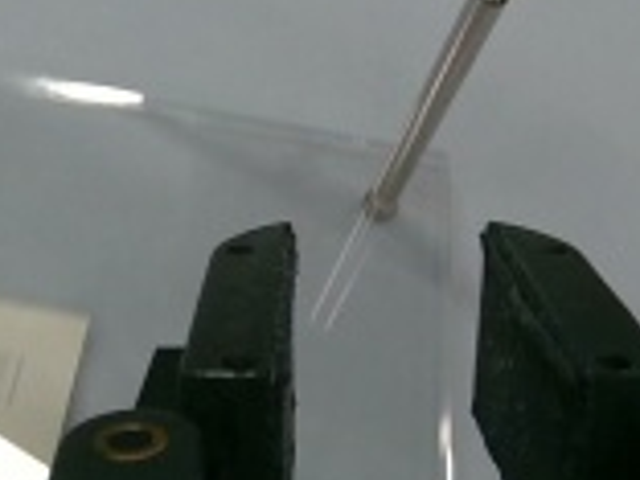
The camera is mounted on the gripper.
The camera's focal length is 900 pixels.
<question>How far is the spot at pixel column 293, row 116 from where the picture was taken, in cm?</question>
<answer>I'd estimate 21 cm.</answer>
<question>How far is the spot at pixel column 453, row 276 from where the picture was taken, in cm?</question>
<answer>I'd estimate 19 cm.</answer>
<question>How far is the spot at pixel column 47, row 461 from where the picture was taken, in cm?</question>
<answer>I'd estimate 16 cm.</answer>
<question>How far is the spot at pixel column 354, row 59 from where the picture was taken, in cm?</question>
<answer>I'd estimate 22 cm.</answer>
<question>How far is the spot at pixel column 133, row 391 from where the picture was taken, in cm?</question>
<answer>I'd estimate 17 cm.</answer>
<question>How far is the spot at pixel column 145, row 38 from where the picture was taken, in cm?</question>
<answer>I'd estimate 21 cm.</answer>
